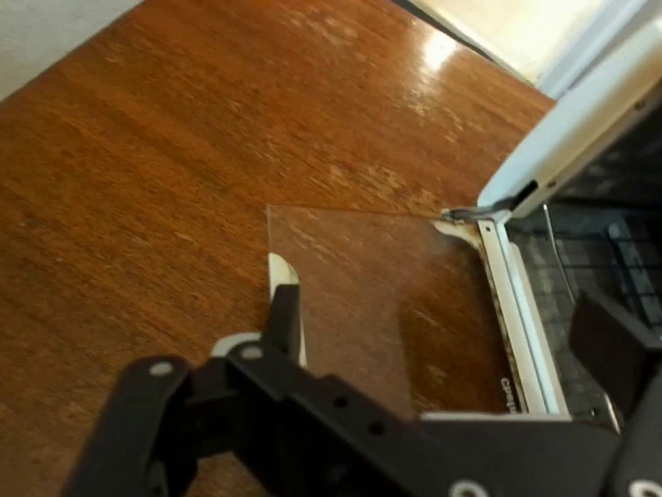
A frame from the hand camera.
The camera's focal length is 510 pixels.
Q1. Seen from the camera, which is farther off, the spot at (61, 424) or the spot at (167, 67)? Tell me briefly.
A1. The spot at (167, 67) sits farther back.

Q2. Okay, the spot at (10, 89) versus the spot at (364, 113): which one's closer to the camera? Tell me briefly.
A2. It looks like the spot at (10, 89) is nearer.

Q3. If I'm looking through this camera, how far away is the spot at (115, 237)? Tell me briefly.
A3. It's roughly 32.7 centimetres from the lens.

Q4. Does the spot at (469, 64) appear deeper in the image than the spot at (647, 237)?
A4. Yes

